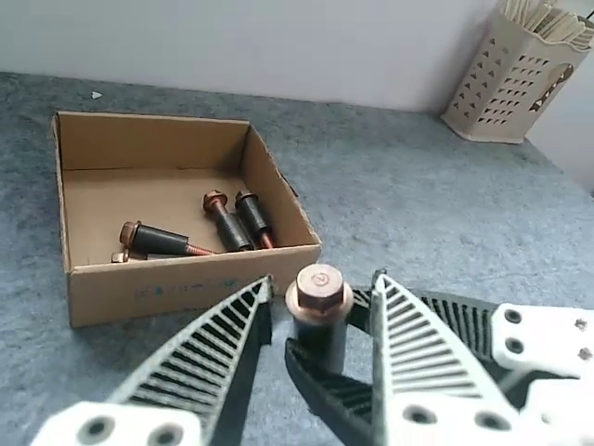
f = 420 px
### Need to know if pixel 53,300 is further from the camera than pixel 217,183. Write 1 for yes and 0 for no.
0

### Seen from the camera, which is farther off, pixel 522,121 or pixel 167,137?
Pixel 522,121 is further.

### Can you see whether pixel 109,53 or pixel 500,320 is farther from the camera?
The farther one is pixel 109,53.

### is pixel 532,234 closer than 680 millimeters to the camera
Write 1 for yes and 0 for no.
1

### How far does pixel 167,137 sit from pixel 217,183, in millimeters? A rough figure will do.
That's roughly 58 millimeters.

